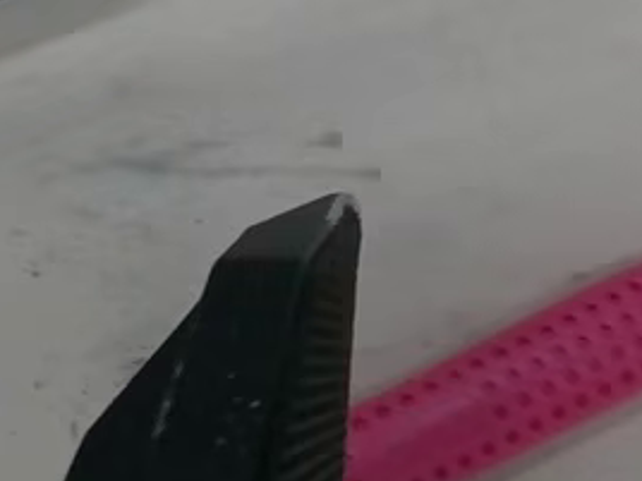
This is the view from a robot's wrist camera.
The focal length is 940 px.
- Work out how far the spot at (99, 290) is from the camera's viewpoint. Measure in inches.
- 7 in
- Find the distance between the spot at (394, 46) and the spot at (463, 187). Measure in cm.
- 3 cm
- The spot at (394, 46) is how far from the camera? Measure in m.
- 0.18 m
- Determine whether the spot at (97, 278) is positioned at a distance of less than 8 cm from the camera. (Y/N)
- N
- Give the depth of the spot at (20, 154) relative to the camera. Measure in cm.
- 18 cm
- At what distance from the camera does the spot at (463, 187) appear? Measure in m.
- 0.18 m
